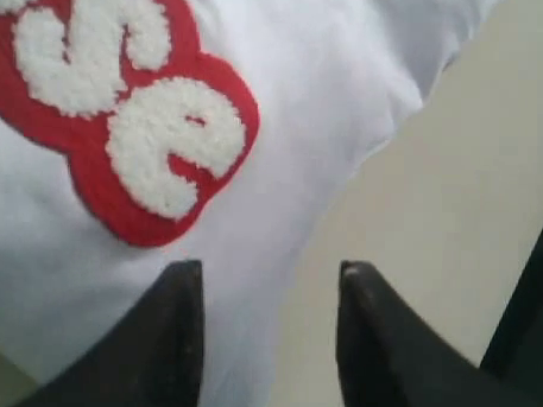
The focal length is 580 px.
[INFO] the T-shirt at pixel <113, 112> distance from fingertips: 0.08 m.
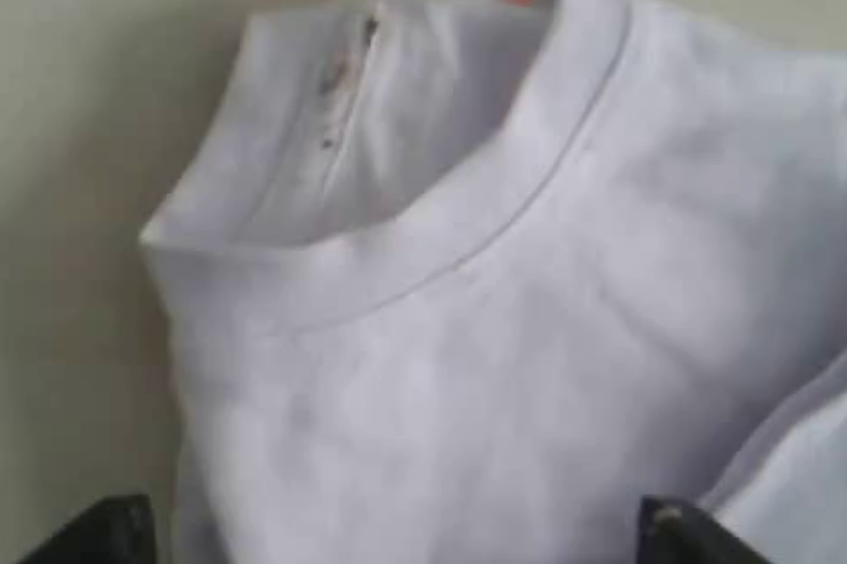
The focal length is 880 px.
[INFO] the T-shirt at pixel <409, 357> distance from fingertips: 0.08 m.
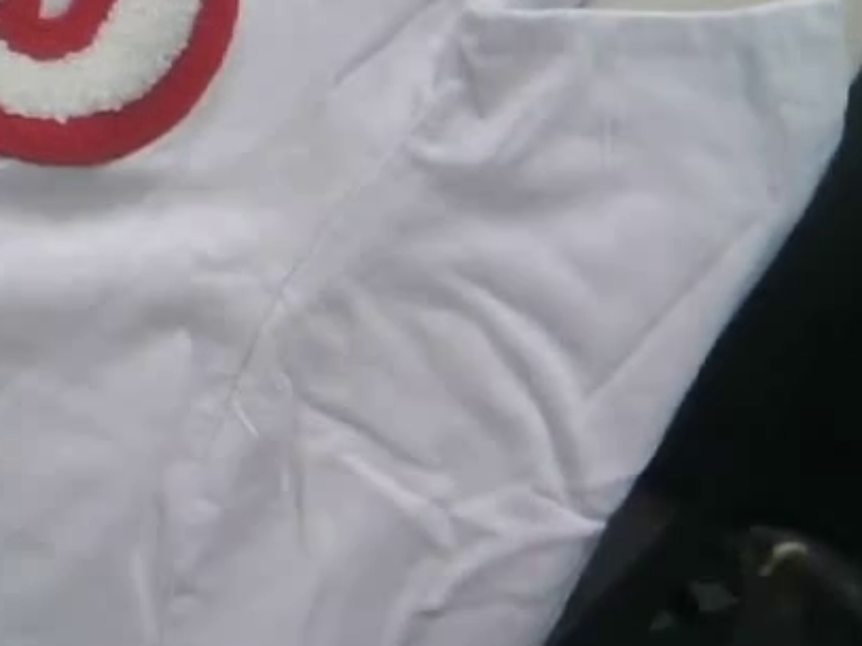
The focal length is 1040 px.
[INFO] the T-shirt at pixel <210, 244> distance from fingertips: 0.16 m.
